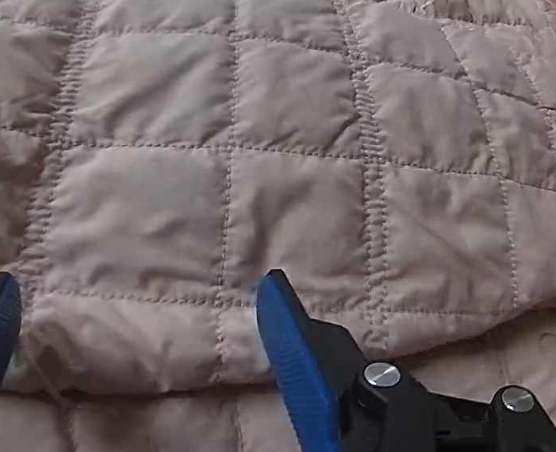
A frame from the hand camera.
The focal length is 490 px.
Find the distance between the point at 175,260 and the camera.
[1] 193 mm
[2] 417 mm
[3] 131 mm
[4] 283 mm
3
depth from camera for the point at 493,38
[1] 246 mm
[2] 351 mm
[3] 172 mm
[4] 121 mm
1
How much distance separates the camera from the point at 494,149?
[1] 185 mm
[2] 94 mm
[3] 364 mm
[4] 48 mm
1
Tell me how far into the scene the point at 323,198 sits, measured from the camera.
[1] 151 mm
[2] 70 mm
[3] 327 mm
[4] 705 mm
1
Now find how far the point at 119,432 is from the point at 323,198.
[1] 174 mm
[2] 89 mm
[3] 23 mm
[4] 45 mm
2
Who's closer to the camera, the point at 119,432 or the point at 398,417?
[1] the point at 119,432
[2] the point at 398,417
2
